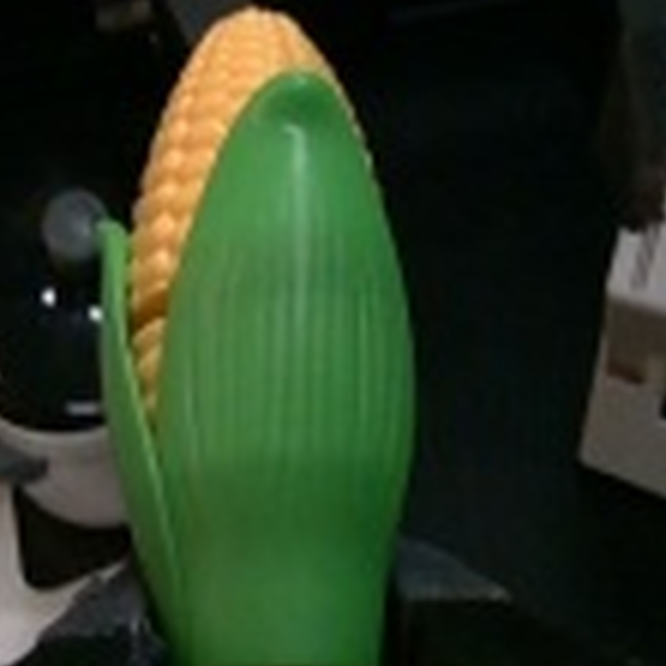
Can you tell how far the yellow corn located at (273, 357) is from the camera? 112 millimeters
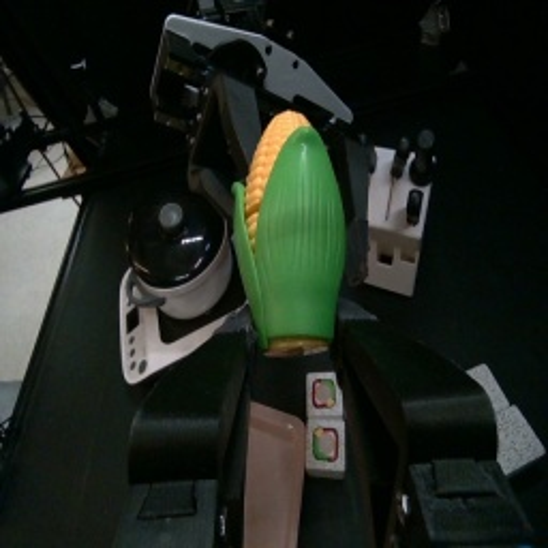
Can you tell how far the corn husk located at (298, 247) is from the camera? 111 millimeters
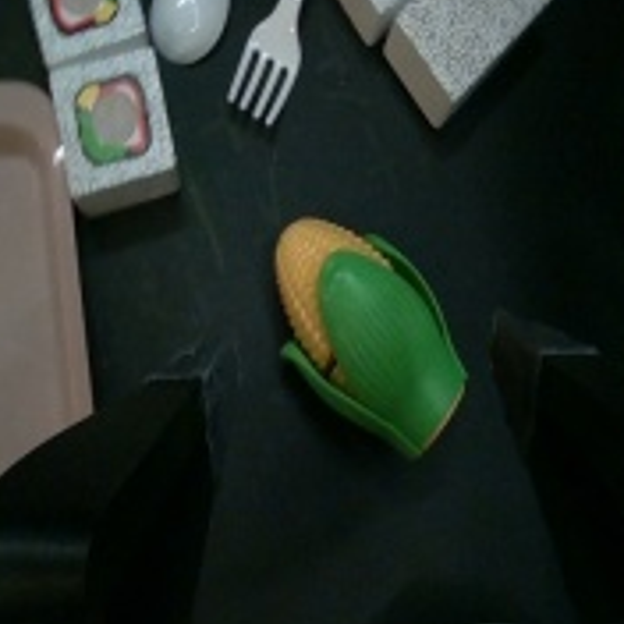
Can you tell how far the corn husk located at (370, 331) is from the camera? 181 millimeters
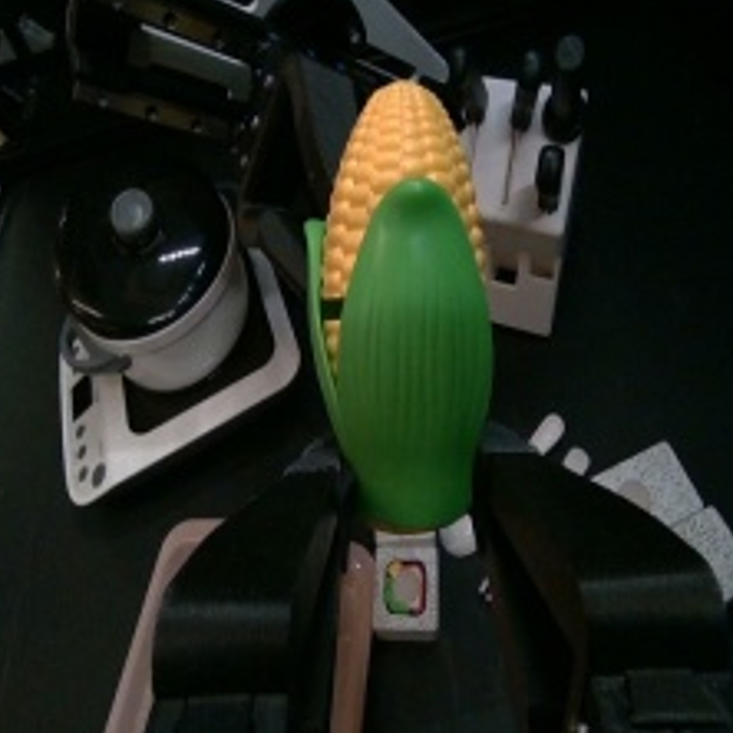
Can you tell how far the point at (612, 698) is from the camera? 68 millimeters
